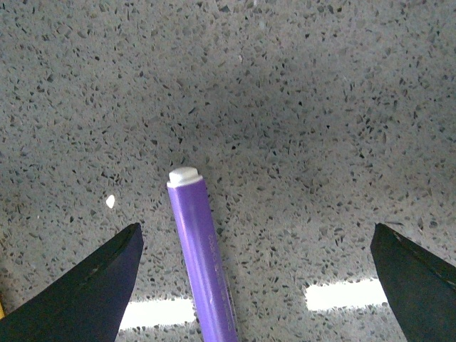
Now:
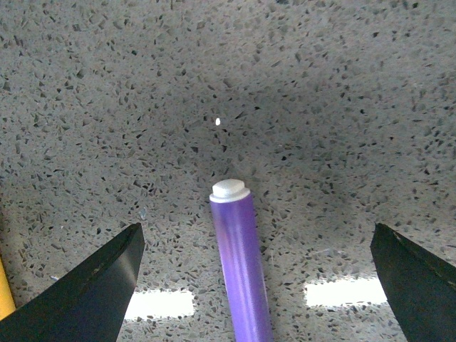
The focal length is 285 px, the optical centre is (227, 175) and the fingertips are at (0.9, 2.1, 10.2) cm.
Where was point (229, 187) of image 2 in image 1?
[183, 172]
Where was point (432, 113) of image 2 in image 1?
[362, 103]
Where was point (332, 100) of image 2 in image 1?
[273, 94]
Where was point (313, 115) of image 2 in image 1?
[257, 108]
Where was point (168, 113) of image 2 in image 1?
[129, 111]
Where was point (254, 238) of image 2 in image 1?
[208, 219]
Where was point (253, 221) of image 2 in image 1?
[207, 205]
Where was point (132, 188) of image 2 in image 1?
[100, 179]
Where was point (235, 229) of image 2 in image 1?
[189, 212]
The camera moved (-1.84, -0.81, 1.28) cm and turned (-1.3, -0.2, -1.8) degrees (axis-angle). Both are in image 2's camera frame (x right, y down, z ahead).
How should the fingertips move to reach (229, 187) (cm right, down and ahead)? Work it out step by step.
In image 1: (183, 172)
Lens distortion: small
Without the rotation = (183, 172) rotated by (1.3, 0.2, 1.8) degrees = (184, 164)
Shift in x = 184 − 229 = -45 px
Pixels from centre = 184 − 227 = -43 px
Depth = (focal length × move right − pixels from centre × move ahead) / shift = (285 × (-1.84) − (-43) × 1.28) / (-45) = (-524.4 − (-55.04)) / (-45) = -469.36 / (-45) = 10.4 cm
Right of the camera = (x − centre x) × depth / focal length = (229 − 227) × 10.4 / 285 = 0.1 cm
Down from the camera = (y − centre y) × depth / focal length = (187 − 175) × 10.4 / 285 = 0.4 cm
From the fingertips = (right, down, depth) − fingertips = (0.1, 0.4, 10.4) − (0.9, 2.1, 10.2) = (-0.8, -1.7, 0.2) cm
Is that point where the fingertips would close? maybe
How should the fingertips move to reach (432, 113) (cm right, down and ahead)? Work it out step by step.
In image 1: (362, 103)
Lens distortion: small
Without the rotation = (362, 103) rotated by (1.3, 0.2, 1.8) degrees = (366, 100)
Shift in x = 366 − 432 = -66 px
Pixels from centre = 366 − 227 = 139 px
Depth = (focal length × move right − pixels from centre × move ahead) / shift = (285 × (-1.84) − 139 × 1.28) / (-66) = (-524.4 − 177.92) / (-66) = -702.32 / (-66) = 10.6 cm
Right of the camera = (x − centre x) × depth / focal length = (432 − 227) × 10.6 / 285 = 7.6 cm
Down from the camera = (y − centre y) × depth / focal length = (113 − 175) × 10.6 / 285 = -2.3 cm
From the fingertips = (right, down, depth) − fingertips = (7.6, -2.3, 10.6) − (0.9, 2.1, 10.2) = (6.7, -4.4, 0.4) cm
Is that point where the fingertips would close? no
